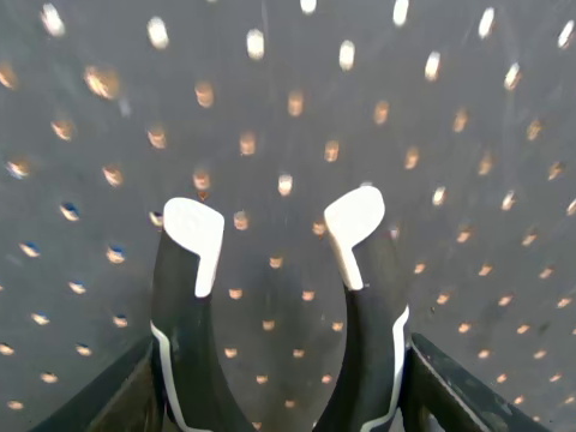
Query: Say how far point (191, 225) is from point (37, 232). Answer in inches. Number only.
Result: 2.7
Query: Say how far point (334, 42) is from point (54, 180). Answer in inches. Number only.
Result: 3.5
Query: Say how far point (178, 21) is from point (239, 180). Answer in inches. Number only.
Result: 1.8
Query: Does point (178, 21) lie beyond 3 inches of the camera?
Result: yes
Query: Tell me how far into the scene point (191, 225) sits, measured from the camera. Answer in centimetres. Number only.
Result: 7.9
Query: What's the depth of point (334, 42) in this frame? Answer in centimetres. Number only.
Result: 10.9
